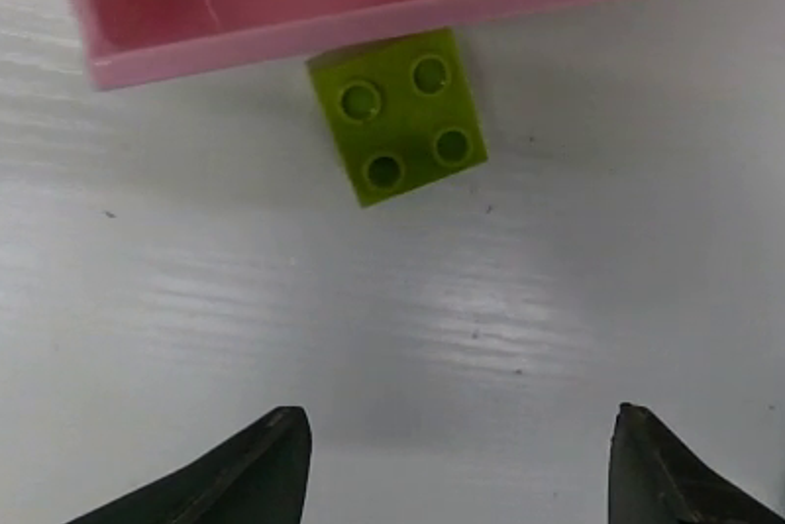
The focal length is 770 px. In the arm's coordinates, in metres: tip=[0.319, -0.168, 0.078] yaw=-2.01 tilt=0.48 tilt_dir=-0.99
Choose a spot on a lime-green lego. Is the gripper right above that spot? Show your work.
Lime-green lego: at (395, 99)
Where the gripper would land: (374, 298)
Offset right in the picture ≈ 0.004 m
Offset up in the picture ≈ 0.054 m
Picture right, in the arm's axes = (cos(yaw), sin(yaw)) = (cos(-2.01), sin(-2.01)) = (-0.425, -0.905)
Picture up, in the arm's axes = (-sin(yaw), cos(yaw)) = (0.905, -0.425)
Move = offset right · picture right + offset up · picture up = 0.004 · (-0.425, -0.905) + 0.054 · (0.905, -0.425) = (0.047, -0.027) m
Target = tip + move = (0.319, -0.168) + (0.047, -0.027) = (0.366, -0.195) m
Distance to move = √(0.047² + (-0.027)²) = 0.054 m
Lined up (within 0.02 m)? 0.054 ≥ 0.02, so no
